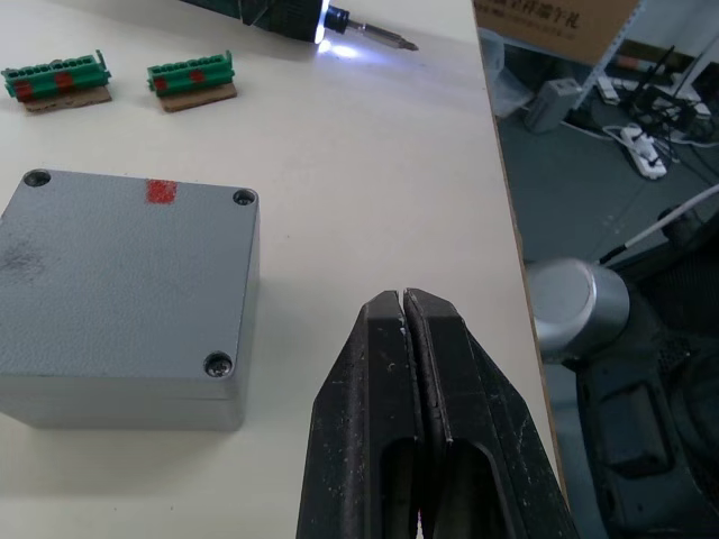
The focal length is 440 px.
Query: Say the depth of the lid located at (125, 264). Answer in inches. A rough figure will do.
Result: roughly 5 in
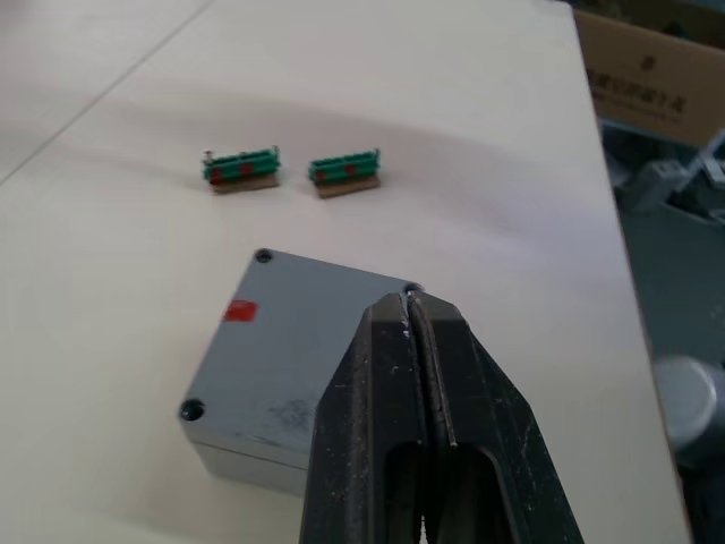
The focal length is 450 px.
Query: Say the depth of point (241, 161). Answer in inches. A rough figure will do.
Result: roughly 11 in
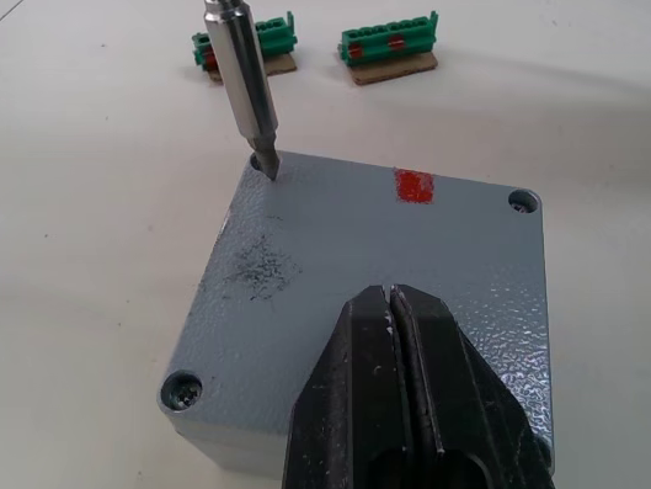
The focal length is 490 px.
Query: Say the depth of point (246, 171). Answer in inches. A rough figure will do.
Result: roughly 5 in
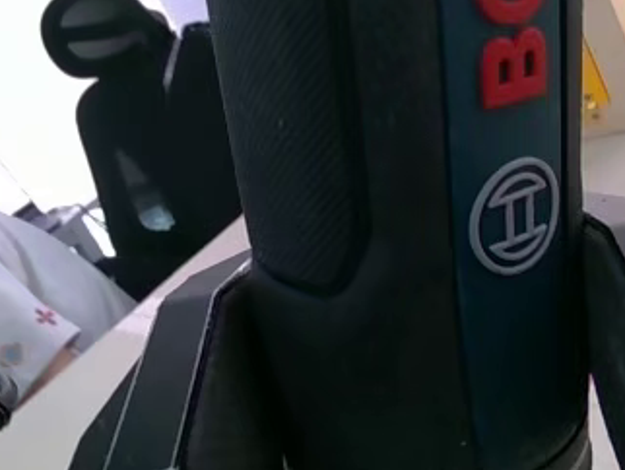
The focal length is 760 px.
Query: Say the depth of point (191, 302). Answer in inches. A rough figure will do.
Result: roughly 3 in
